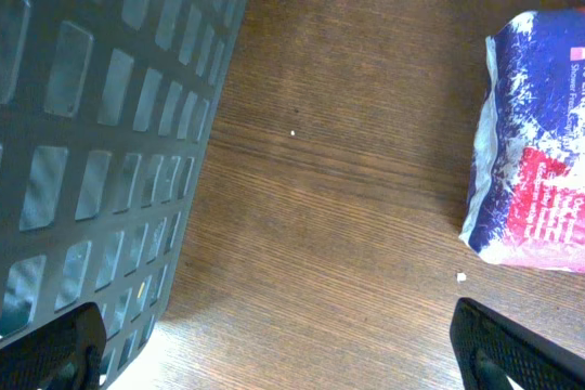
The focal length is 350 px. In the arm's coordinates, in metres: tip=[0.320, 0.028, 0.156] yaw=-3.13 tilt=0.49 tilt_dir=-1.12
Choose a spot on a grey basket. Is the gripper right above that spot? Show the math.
Grey basket: at (78, 81)
Spot straight below the gripper: (330, 238)
Offset right in the image ≈ -0.067 m
Offset up in the image ≈ 0.070 m
Image right, in the arm's axes = (cos(yaw), sin(yaw)) = (cos(-3.13), sin(-3.13)) = (-1.000, -0.012)
Image up, in the arm's axes = (-sin(yaw), cos(yaw)) = (0.012, -1.000)
Move = offset right × image right + offset up × image up = -0.067 × (-1.000, -0.012) + 0.070 × (0.012, -1.000) = (0.068, -0.069) m
Goal = tip + move = (0.320, 0.028) + (0.068, -0.069) = (0.388, -0.041) m
Distance to move = √(0.068² + (-0.069)²) = 0.097 m
Lined up (within 0.02 m)? 0.097 ≥ 0.02, so no
